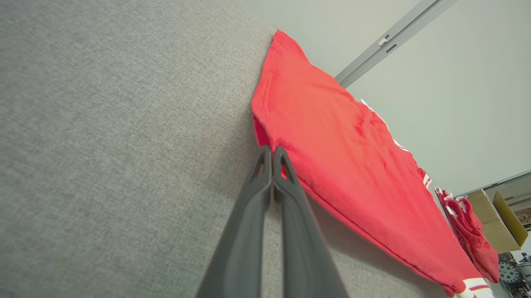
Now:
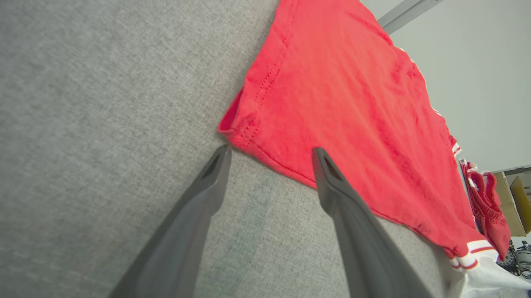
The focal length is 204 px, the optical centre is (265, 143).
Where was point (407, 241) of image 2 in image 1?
[396, 285]
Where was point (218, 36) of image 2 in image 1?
[208, 138]
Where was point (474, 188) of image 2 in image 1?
[453, 215]
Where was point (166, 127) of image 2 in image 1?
[172, 226]
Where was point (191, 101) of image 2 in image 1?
[191, 199]
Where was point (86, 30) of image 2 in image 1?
[107, 158]
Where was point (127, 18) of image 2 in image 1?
[137, 142]
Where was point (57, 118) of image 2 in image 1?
[88, 237]
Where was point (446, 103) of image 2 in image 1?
[413, 135]
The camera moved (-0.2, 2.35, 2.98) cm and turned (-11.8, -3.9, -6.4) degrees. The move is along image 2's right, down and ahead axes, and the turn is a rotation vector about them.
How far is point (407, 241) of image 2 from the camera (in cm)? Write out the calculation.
Same point in image 1: (396, 285)
Lens distortion: too large to triangulate
Depth by eye ≈ 18.8 cm
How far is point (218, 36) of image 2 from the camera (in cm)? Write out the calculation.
Same point in image 1: (208, 138)
Lens distortion: small
Without the rotation = (208, 138) rotated by (11.8, 3.9, 6.4) degrees = (225, 90)
Disparity in y = 90 - 36 = 54 px
Pixels from centre = 90 - 143 = -53 px
Depth = (focal length · move down - pixels from centre · move ahead) / disparity = (204 · 2.35 - (-53) · 2.98) / 54 = (479.4 - (-157.94)) / 54 = 637.34 / 54 = 11.8 cm
